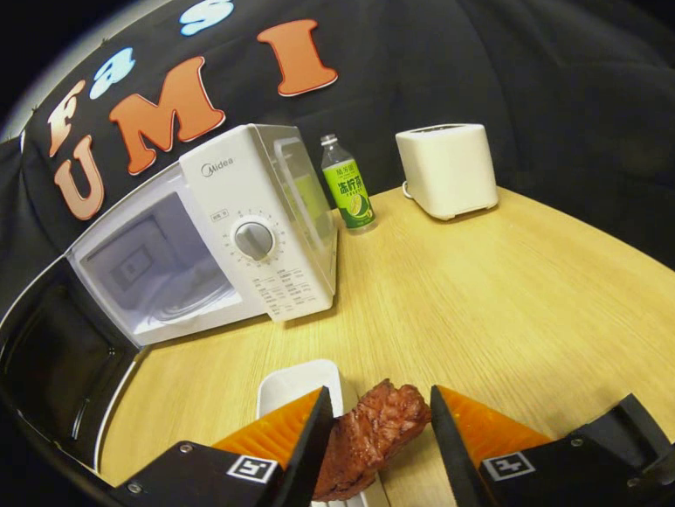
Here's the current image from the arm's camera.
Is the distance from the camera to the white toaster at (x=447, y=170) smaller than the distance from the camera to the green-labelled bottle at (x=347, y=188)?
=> Yes
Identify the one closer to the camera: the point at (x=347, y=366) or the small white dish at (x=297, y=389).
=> The small white dish at (x=297, y=389)
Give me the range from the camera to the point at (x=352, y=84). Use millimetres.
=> Around 591 mm
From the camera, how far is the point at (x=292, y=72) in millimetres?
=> Around 567 mm
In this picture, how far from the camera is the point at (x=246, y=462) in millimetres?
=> Around 61 mm
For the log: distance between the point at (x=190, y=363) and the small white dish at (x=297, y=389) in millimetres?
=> Around 224 mm
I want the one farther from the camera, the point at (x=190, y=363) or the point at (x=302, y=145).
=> The point at (x=302, y=145)
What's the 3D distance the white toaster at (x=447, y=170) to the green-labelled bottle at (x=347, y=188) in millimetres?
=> Around 179 mm
